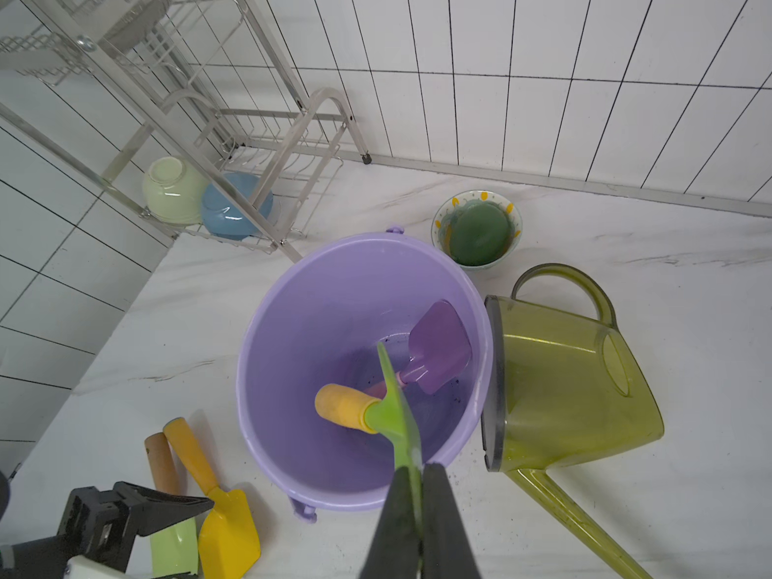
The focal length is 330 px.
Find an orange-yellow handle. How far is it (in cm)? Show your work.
Position in the image: (179, 432)
Endpoints: (172, 421), (210, 490)
Size in the image = sqrt((210 - 172)**2 + (490 - 421)**2) = 79 px
Physical size ~ 9.6 cm
Depth = focal length * physical size / size in the image = 330 * 9.6 / 79 = 40.1 cm
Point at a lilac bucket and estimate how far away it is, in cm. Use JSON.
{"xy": [355, 295], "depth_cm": 37.2}
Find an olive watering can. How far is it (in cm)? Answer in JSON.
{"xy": [571, 410], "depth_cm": 30.6}
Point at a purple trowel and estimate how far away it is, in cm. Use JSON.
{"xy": [440, 348], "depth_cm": 32.3}
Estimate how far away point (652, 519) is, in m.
0.330
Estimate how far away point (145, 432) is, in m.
0.457
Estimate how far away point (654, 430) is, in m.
0.310
